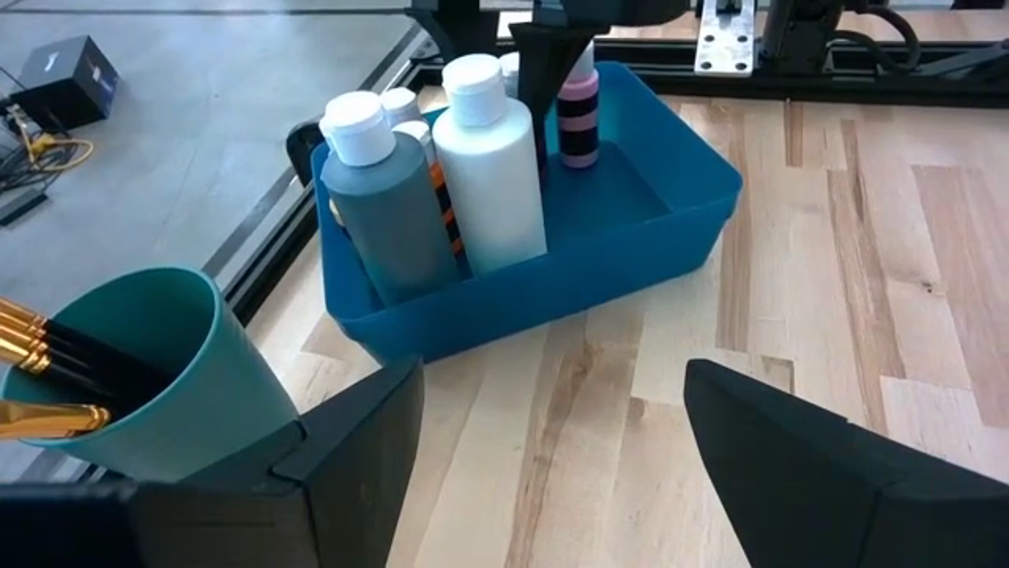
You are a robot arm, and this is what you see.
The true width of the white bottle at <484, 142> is 1.8in.
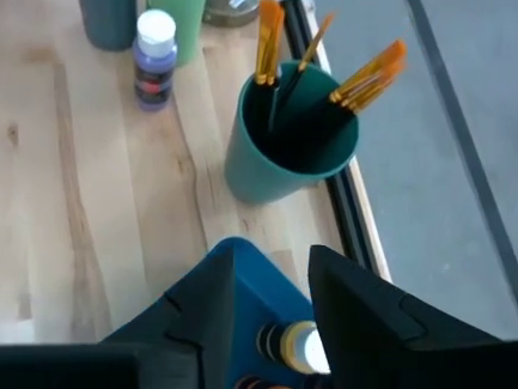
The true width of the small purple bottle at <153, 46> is 1.2in.
